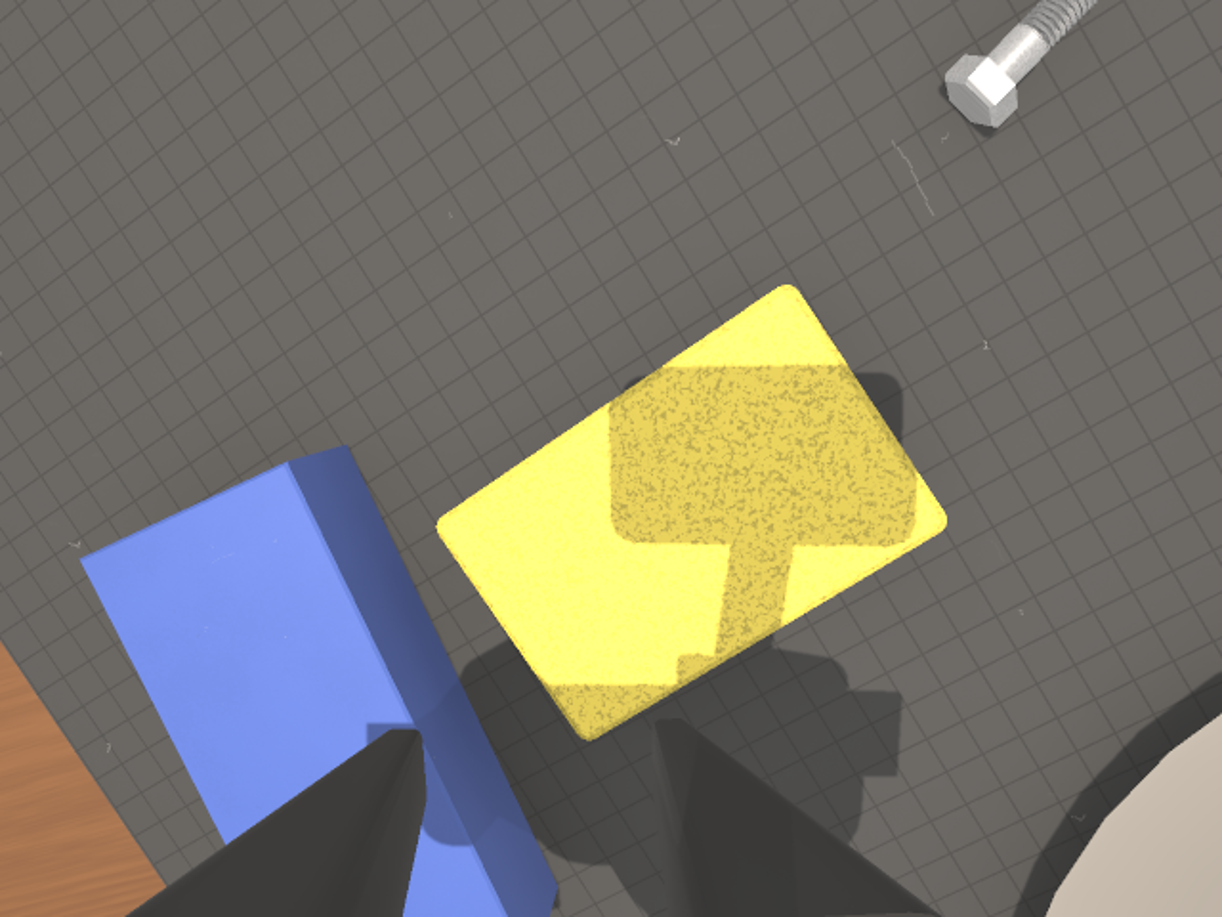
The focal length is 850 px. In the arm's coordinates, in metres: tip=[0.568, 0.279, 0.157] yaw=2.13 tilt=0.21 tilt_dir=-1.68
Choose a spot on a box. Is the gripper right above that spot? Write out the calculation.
Box: at (314, 671)
Where the gripper would land: (587, 645)
Error right in the picture ≈ -0.069 m
Error up in the picture ≈ -0.004 m
Picture right, in the arm's axes = (cos(yaw), sin(yaw)) = (cos(2.13), sin(2.13)) = (-0.531, 0.848)
Picture up, in the arm's axes = (-sin(yaw), cos(yaw)) = (-0.848, -0.531)
Move = error right × picture right + error up × picture up = -0.069 × (-0.531, 0.848) + (-0.004) × (-0.848, -0.531) = (0.040, -0.056) m
Goal = tip + move = (0.568, 0.279) + (0.040, -0.056) = (0.608, 0.223) m
Distance to move = √(0.040² + (-0.056)²) = 0.069 m
Lined up (within 0.02 m)? 0.069 ≥ 0.02, so no
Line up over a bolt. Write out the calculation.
Bolt: at (1007, 65)
Where the gripper would land: (587, 645)
Error right in the picture ≈ 0.101 m
Error up in the picture ≈ 0.139 m
Picture right, in the arm's axes = (cos(yaw), sin(yaw)) = (cos(2.13), sin(2.13)) = (-0.531, 0.848)
Picture up, in the arm's axes = (-sin(yaw), cos(yaw)) = (-0.848, -0.531)
Move = error right × picture right + error up × picture up = 0.101 × (-0.531, 0.848) + 0.139 × (-0.848, -0.531) = (-0.172, 0.012) m
Goal = tip + move = (0.568, 0.279) + (-0.172, 0.012) = (0.396, 0.291) m
Distance to move = √((-0.172)² + 0.012²) = 0.172 m
Already lined up (within 0.02 m)? 0.172 ≥ 0.02, so no
